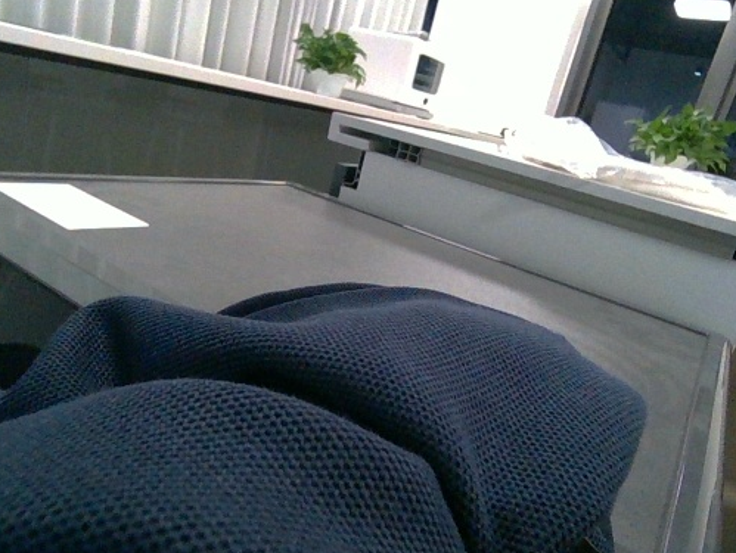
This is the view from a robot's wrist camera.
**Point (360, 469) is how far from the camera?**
2.4 in

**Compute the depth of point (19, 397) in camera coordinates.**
3.1 in

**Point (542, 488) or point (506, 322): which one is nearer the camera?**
Point (542, 488)

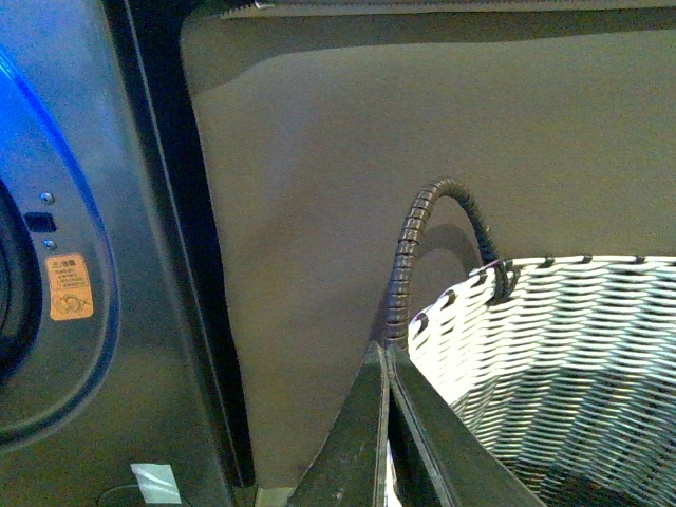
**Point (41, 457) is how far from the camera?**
17.1 in

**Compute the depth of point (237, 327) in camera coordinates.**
14.9 in

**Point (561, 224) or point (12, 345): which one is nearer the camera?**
Point (561, 224)

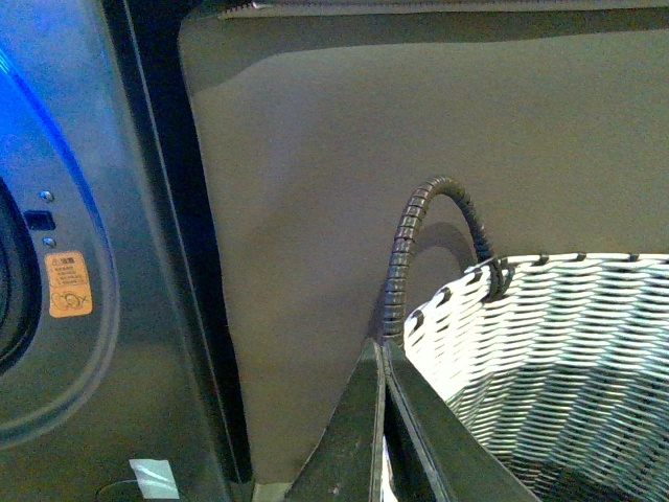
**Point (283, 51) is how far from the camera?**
10.3 in

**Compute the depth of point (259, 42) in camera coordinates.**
10.2 in

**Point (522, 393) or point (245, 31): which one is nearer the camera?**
Point (245, 31)

